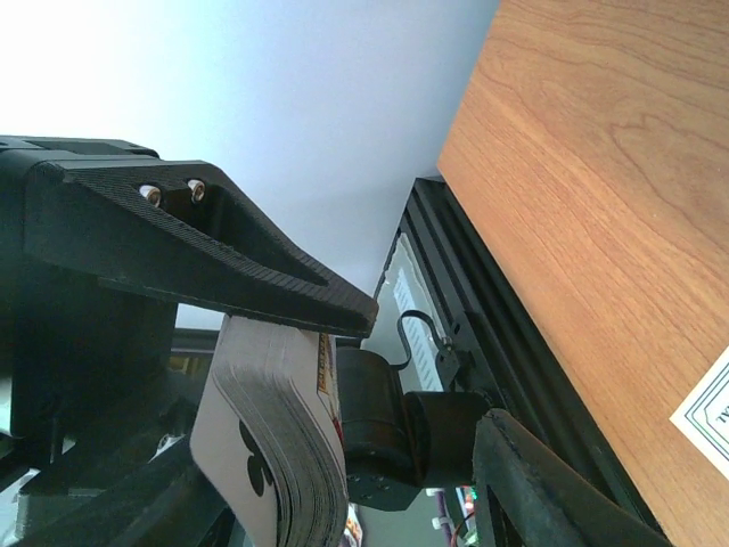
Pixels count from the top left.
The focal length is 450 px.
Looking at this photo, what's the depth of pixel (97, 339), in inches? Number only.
5.0
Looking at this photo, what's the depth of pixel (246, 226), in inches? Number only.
5.2
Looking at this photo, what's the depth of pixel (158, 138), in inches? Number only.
17.7
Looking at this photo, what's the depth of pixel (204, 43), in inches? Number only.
15.8
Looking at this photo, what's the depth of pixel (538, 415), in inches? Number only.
11.0
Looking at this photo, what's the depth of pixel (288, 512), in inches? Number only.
3.4
